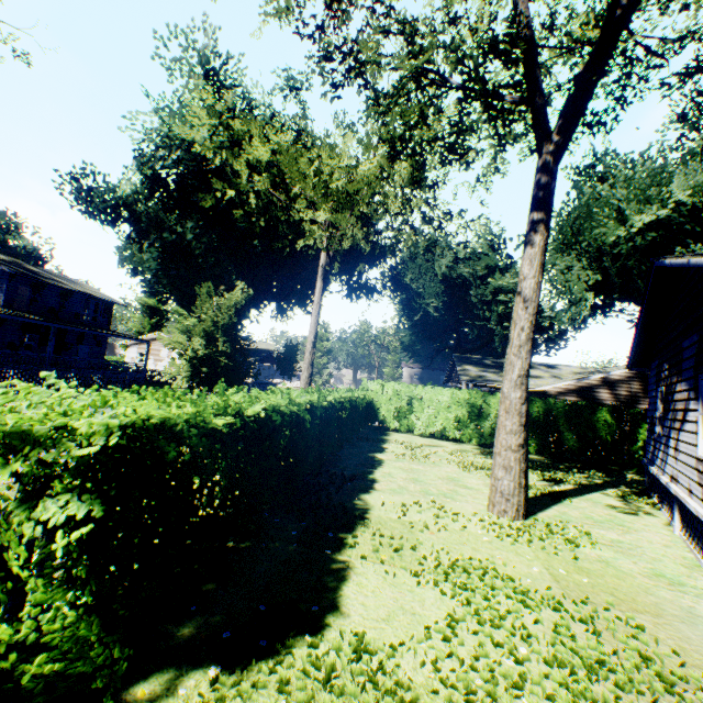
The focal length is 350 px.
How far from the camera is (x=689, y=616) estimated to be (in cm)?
478

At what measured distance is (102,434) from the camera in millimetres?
2482

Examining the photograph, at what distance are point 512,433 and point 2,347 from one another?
120 ft

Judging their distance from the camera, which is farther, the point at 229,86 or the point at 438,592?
the point at 229,86

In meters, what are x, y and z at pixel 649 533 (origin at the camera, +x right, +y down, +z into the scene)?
(6.81, 4.15, 8.03)

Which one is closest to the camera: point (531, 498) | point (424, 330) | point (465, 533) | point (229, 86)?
point (465, 533)

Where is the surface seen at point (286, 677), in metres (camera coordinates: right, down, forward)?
(-0.55, 2.76, 2.97)

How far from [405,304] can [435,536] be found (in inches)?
1629

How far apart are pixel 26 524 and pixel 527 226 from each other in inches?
394

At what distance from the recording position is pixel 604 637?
4129 millimetres

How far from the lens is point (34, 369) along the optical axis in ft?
82.8

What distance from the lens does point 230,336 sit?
10.7 metres

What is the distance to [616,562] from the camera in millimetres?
6234

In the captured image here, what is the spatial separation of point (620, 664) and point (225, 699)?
3.96 m

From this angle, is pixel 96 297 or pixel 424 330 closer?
pixel 96 297

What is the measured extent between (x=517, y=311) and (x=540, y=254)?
145 cm

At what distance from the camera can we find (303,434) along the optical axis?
7.52 meters

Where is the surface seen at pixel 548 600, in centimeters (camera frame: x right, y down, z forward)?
(268, 338, 478)

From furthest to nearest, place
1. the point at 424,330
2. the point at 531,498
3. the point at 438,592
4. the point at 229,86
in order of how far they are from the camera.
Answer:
the point at 424,330 → the point at 229,86 → the point at 531,498 → the point at 438,592

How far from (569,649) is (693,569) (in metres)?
4.59

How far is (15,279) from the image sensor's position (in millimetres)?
27906

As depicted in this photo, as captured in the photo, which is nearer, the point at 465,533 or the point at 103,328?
the point at 465,533

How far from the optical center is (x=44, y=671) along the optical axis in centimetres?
223
